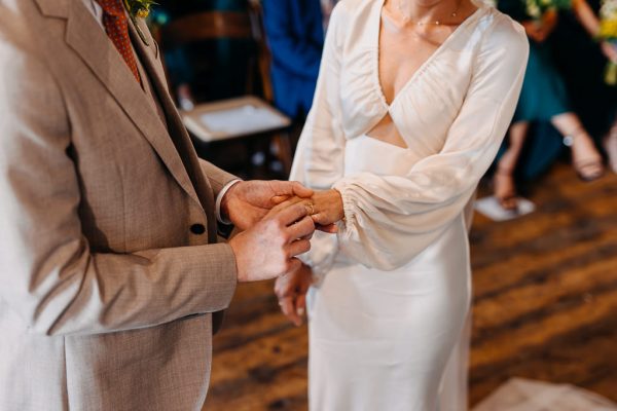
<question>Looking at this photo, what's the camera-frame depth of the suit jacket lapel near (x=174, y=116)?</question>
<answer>5.7 feet</answer>
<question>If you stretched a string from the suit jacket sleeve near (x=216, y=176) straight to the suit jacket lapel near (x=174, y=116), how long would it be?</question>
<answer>0.8 feet</answer>
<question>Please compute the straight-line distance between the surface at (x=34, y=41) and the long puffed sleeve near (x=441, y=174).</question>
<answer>2.7 feet</answer>
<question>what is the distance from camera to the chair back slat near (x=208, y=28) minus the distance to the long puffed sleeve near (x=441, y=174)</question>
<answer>6.0 feet</answer>
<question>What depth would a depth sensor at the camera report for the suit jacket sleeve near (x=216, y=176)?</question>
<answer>6.4 feet</answer>
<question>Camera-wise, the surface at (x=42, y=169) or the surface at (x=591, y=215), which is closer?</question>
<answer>the surface at (x=42, y=169)</answer>
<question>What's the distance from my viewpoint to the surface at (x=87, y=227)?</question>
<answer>5.2 feet</answer>
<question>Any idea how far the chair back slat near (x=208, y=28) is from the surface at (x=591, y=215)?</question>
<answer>5.2 feet</answer>
